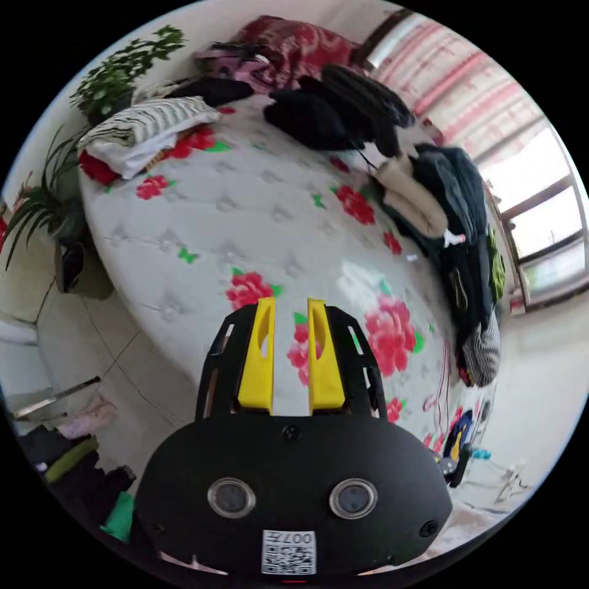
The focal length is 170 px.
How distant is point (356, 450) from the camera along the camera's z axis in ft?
0.13

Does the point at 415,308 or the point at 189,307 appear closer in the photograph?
the point at 189,307

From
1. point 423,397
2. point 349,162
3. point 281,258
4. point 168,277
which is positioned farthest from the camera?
point 349,162

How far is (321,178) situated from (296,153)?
0.13m

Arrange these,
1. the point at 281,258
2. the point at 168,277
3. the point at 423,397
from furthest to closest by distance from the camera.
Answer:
the point at 423,397 → the point at 281,258 → the point at 168,277

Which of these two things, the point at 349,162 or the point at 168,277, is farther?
the point at 349,162

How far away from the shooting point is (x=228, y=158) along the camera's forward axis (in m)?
0.34

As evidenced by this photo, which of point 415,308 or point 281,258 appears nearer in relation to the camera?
point 281,258

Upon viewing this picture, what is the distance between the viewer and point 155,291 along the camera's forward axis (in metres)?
0.23

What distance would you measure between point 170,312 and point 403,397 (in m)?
0.57

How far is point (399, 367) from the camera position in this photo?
0.39 metres

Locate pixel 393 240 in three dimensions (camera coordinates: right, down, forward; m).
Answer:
(0.315, -0.193, 0.492)

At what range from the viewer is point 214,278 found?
274mm

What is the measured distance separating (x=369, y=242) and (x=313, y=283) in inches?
9.01

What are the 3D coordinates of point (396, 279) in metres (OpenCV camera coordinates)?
(0.285, -0.058, 0.447)

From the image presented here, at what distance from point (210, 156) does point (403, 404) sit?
834 millimetres

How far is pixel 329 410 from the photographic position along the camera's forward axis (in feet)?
0.20

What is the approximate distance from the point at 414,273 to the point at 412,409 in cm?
43.1

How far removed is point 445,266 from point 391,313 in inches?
15.19

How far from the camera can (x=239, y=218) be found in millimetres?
316

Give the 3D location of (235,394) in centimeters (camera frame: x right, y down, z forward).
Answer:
(-2.5, 3.9, 6.2)

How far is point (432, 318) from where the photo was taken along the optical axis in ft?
1.61

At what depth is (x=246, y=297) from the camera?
11.40 inches
